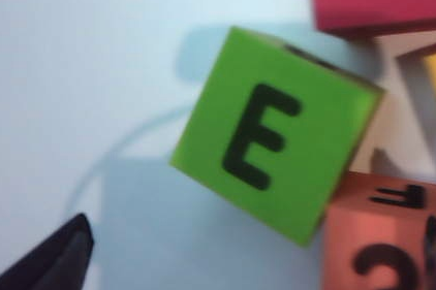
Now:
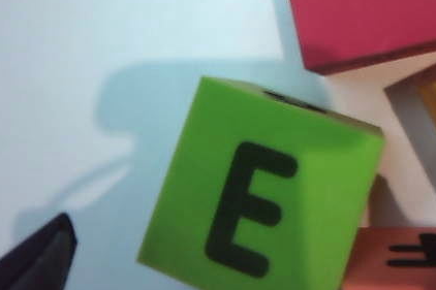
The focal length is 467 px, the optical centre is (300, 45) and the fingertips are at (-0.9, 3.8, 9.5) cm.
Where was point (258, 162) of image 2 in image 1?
[270, 101]
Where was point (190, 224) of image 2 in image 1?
[212, 142]
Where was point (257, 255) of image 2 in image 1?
[262, 172]
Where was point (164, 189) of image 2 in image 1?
[195, 112]
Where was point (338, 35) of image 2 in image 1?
[346, 6]
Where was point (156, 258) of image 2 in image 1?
[184, 164]
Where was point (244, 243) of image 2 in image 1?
[252, 162]
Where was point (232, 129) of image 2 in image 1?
[252, 72]
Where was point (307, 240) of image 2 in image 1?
[302, 167]
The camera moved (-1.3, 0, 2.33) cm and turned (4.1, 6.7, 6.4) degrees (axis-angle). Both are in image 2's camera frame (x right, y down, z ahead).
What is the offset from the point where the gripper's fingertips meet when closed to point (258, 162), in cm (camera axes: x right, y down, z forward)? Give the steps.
Match in image 1: (270, 101)
Lens distortion: small
With the camera's turn undone = (270, 101) rotated by (-4.1, -6.7, -6.4) degrees = (222, 142)
Parallax in x = 222 - 258 = -36 px
Pixels from centre = 222 - 300 = -78 px
Depth = (focal length * move right - pixels from centre * move ahead) / parallax = (467 * (-1.3) - (-78) * 2.33) / (-36) = (-607.1 - (-181.74)) / (-36) = -425.36 / (-36) = 11.8 cm
Right of the camera = (x - centre x) * depth / focal length = (258 - 300) * 11.8 / 467 = -1.1 cm
Down from the camera = (y - centre y) * depth / focal length = (162 - 45) * 11.8 / 467 = 3.0 cm
Offset = (right, down, depth) - fingertips = (-1.1, 3.0, 11.8) - (-0.9, 3.8, 9.5) = (-0.2, -0.8, 2.3) cm
Would closing now pinch that exact spot? no
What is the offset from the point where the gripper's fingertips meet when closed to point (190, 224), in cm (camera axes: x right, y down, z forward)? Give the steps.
Match in image 1: (212, 142)
Lens distortion: small
With the camera's turn undone = (212, 142) rotated by (-4.1, -6.7, -6.4) degrees = (166, 194)
Parallax in y = 194 - 224 = -30 px
Pixels from centre = 194 - 45 = 149 px
Depth = (focal length * move down - pixels from centre * move ahead) / parallax = (467 * 0 - 149 * 2.33) / (-30) = (0 - 347.17) / (-30) = -347.17 / (-30) = 11.6 cm
Right of the camera = (x - centre x) * depth / focal length = (190 - 300) * 11.6 / 467 = -2.7 cm
Down from the camera = (y - centre y) * depth / focal length = (224 - 45) * 11.6 / 467 = 4.4 cm
Offset = (right, down, depth) - fingertips = (-2.7, 4.4, 11.6) - (-0.9, 3.8, 9.5) = (-1.8, 0.6, 2.1) cm
Would closing now pinch that exact spot? no
